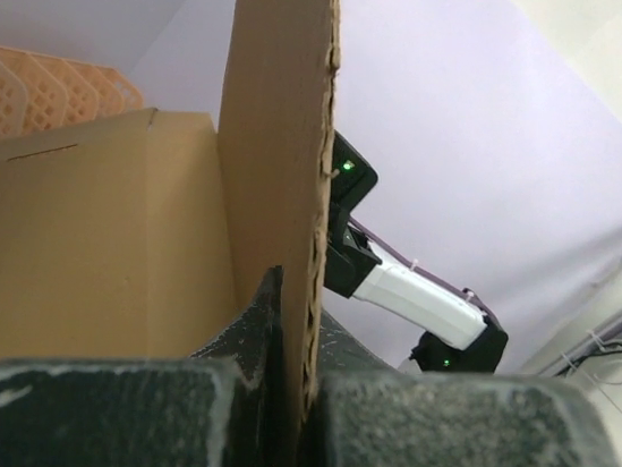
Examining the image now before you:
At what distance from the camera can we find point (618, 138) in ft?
2.72

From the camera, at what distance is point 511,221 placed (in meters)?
0.88

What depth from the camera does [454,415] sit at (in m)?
0.03

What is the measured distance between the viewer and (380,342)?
3.074 ft

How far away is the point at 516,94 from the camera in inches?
32.75

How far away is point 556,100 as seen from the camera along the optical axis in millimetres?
827

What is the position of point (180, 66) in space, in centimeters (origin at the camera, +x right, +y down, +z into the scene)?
(-26.8, -34.4, 89.3)

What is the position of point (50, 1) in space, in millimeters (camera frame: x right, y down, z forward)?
(-386, -343, 627)

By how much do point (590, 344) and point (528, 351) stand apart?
11.7 centimetres

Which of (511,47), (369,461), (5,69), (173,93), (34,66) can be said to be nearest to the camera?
(369,461)

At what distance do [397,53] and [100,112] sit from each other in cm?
55.3

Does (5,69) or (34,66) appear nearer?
(5,69)

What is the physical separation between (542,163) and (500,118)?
0.387 ft

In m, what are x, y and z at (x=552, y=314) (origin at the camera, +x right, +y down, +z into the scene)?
(0.484, 0.162, 0.909)

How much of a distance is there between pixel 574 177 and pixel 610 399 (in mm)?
403

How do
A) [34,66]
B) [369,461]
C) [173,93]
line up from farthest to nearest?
[173,93] → [34,66] → [369,461]

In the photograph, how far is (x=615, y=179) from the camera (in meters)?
0.84

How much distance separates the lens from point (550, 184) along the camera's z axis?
85.8 centimetres

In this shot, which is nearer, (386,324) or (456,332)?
(456,332)

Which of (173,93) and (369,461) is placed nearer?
(369,461)

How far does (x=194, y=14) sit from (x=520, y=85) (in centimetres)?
64.6

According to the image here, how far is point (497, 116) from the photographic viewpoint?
844mm

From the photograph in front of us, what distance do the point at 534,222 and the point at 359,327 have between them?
1.315 feet
